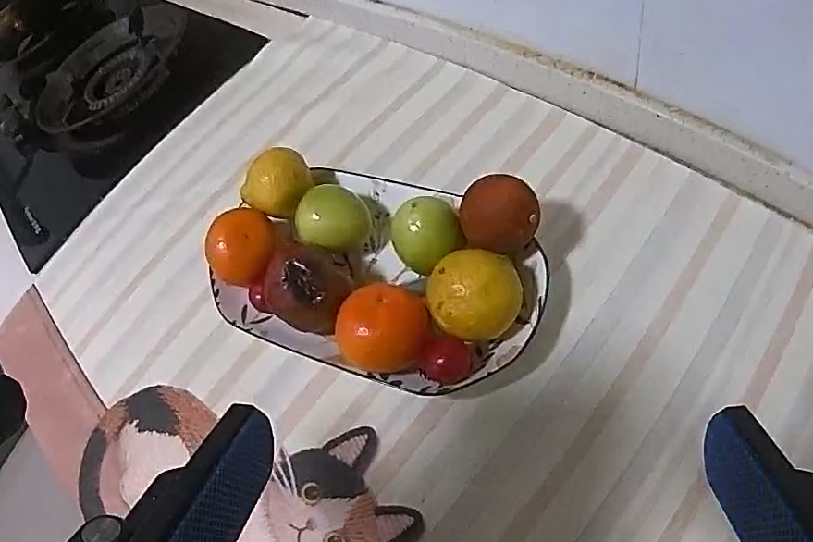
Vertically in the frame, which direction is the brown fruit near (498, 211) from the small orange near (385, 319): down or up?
up
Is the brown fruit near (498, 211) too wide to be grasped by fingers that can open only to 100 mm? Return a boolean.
false
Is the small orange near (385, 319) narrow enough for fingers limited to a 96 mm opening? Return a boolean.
true
